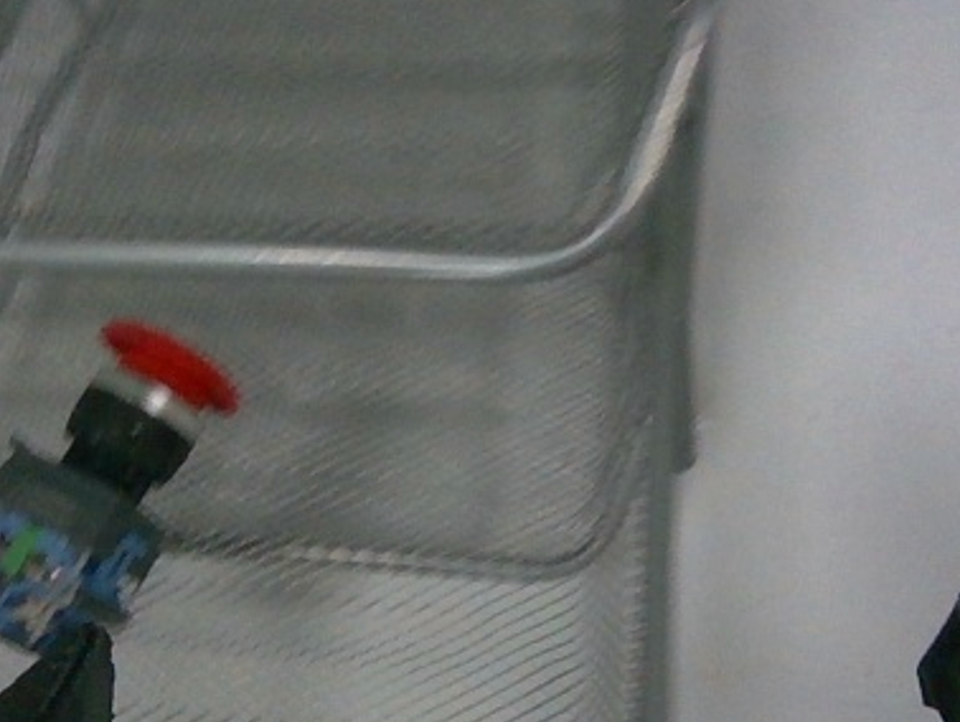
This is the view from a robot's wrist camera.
lateral move to align with the rack near (351, 263) (millimetres)	18 left
the button near (85, 494) left/right of gripper	left
the button near (85, 494) forward offset from the jaw tips along the approach axis (millimetres)	113
the rack near (351, 263) forward separation from the jaw tips along the approach axis (millimetres)	114
